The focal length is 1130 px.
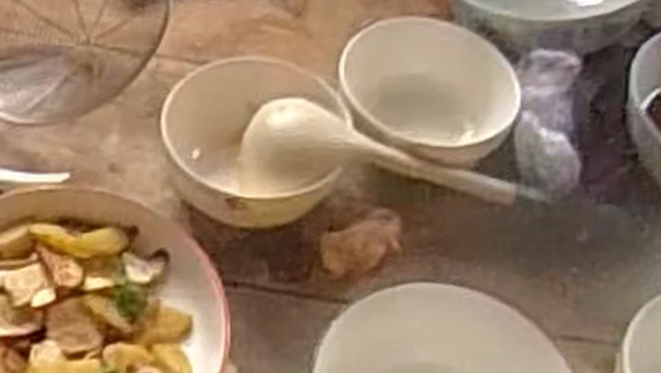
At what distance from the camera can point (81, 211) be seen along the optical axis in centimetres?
76.3

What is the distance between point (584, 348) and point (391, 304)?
6.68 inches

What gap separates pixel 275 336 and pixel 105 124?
21.3 centimetres

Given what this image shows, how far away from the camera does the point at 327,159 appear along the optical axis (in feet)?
2.540

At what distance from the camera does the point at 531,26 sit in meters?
0.877

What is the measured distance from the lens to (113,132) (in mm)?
839

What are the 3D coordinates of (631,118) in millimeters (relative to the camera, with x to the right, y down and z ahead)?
(223, -51, 859)

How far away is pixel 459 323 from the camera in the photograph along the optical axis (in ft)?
2.286

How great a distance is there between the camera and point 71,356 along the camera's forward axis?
68.6 centimetres

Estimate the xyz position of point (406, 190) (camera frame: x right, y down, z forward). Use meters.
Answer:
(0.057, 0.003, 0.867)

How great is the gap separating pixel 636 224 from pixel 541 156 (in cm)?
9.2

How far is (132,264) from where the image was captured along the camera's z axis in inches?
29.20

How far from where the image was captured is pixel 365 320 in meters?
0.704

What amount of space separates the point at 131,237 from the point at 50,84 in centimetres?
17.0

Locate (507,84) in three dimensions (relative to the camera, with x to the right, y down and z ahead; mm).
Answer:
(137, -80, 887)

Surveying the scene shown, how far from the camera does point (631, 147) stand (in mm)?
886

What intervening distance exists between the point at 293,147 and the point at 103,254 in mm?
148
